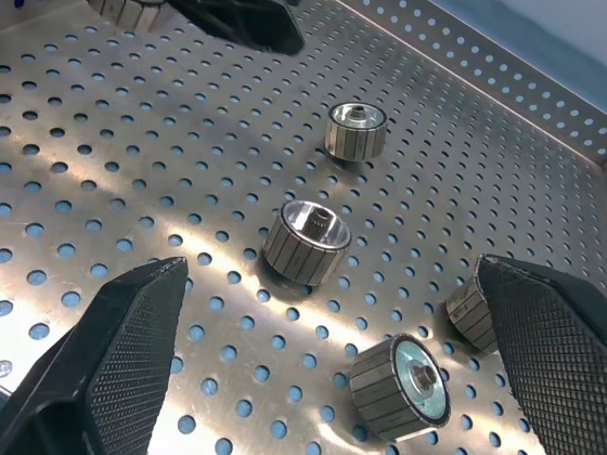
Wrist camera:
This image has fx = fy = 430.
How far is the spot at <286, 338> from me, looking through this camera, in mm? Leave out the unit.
185
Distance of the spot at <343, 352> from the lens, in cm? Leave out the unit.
19.3
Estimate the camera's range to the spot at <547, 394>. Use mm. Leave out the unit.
77
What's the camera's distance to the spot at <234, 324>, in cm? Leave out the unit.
17.9
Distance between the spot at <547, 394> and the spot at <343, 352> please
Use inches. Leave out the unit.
4.8
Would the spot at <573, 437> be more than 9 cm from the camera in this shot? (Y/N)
N
